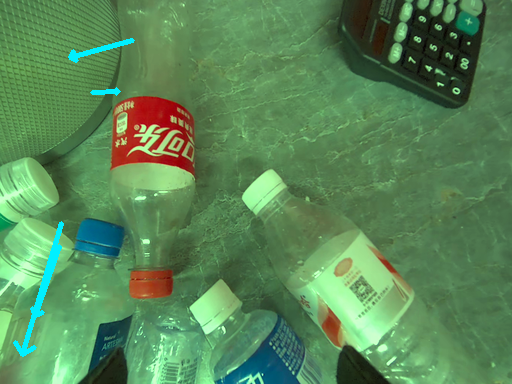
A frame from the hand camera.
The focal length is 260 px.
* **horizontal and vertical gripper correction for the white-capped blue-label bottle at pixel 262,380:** Right: 2.1 centimetres, down: 5.9 centimetres
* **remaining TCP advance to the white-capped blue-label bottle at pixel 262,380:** 3.0 centimetres
